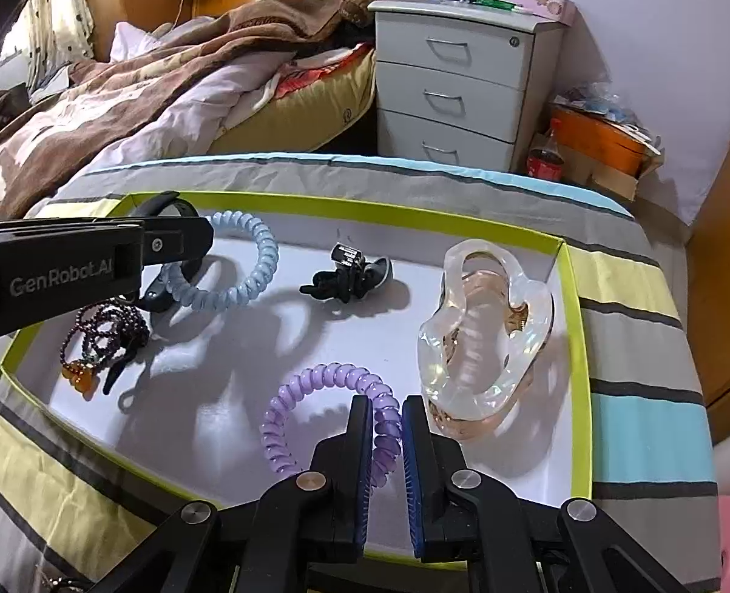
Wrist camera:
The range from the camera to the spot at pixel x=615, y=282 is 0.191m.
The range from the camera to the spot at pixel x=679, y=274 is 0.867m.
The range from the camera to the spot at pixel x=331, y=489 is 0.070m.
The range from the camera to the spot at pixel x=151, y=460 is 0.133m.
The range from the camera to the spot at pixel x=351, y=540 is 0.059m.
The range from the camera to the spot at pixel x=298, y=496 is 0.067m.
